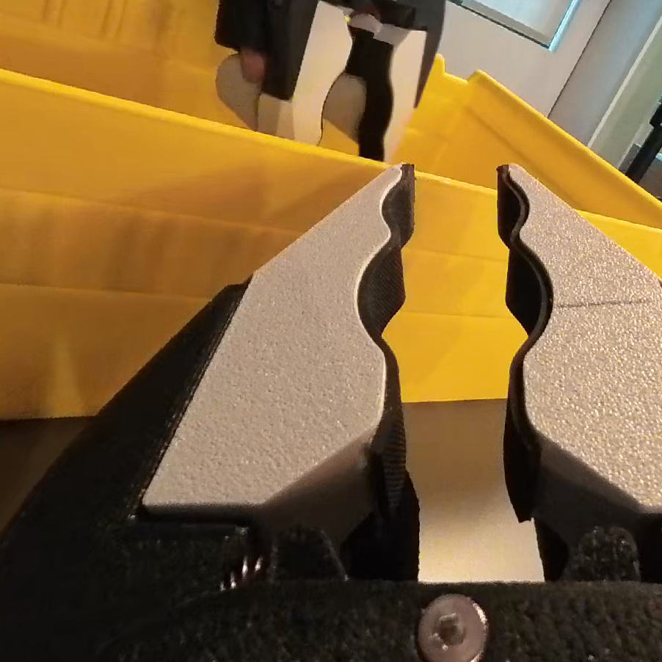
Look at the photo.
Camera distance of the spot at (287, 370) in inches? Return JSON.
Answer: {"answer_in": 3.4}
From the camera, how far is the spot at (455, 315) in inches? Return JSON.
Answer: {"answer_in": 8.0}
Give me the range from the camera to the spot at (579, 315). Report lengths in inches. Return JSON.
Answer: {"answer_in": 3.3}
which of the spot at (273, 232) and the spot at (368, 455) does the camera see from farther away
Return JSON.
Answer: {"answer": "spot at (273, 232)"}
